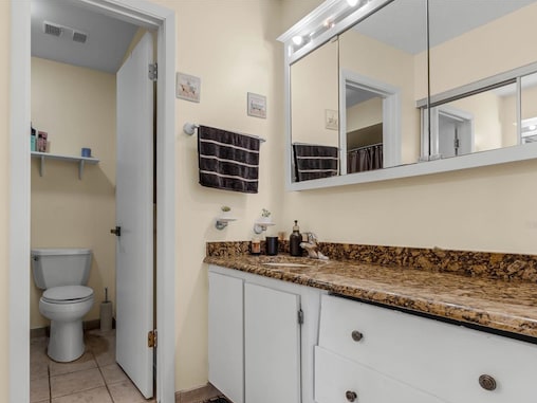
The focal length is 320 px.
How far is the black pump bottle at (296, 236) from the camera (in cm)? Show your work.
Edge pixels: (295, 219), (296, 256)
Physical span ~ 22.1 cm
Apparent span = sqrt((296 - 295)**2 + (256 - 219)**2) = 37 px
Distance from the camera = focal length * physical span / apparent span = 320 * 22.1 / 37 = 191.1 cm
